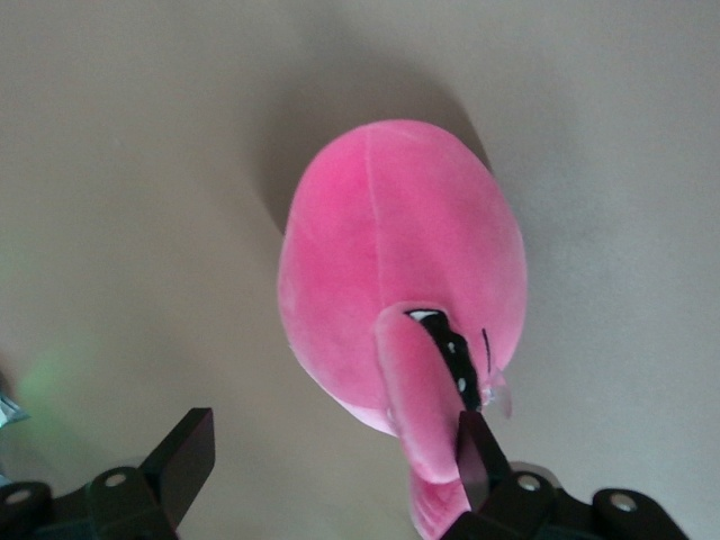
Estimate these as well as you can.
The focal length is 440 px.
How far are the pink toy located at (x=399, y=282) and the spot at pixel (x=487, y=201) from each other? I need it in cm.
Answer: Approximately 6.1 cm
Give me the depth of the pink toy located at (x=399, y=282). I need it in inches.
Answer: Approximately 7.0 in
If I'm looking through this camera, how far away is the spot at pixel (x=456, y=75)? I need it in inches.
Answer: Approximately 10.0 in
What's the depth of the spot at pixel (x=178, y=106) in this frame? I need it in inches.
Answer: Approximately 11.5 in
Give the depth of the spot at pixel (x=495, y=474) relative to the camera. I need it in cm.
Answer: Approximately 11.4 cm
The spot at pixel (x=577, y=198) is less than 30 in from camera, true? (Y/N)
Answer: Y
